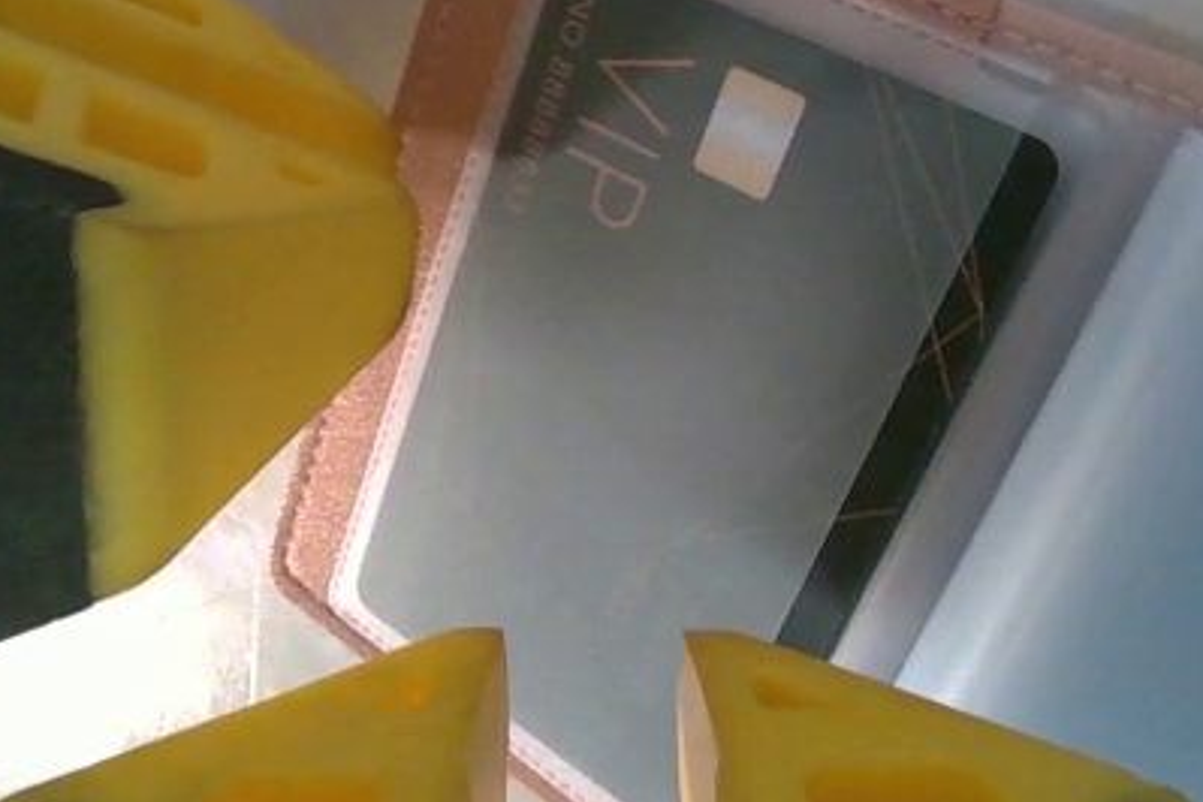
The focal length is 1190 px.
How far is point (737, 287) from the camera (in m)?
0.116
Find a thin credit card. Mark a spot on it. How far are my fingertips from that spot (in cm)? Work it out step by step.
Where the fingertips would meet: pixel (596, 690), depth ≈ 9.3 cm
Thin credit card: pixel (746, 245), depth ≈ 11.5 cm
Forward = object depth - fingertip depth = 11.5 - 9.3 = 2.2 cm
Right of the fingertips ≈ 1.5 cm
Down from the fingertips ≈ -3.5 cm
Distance = sqrt(forward^2 + right^2 + down^2) = sqrt(2.2^2 + 1.5^2 + (-3.5)^2) = 4.4 cm
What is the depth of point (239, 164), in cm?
9.8
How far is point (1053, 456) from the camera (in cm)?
10.2
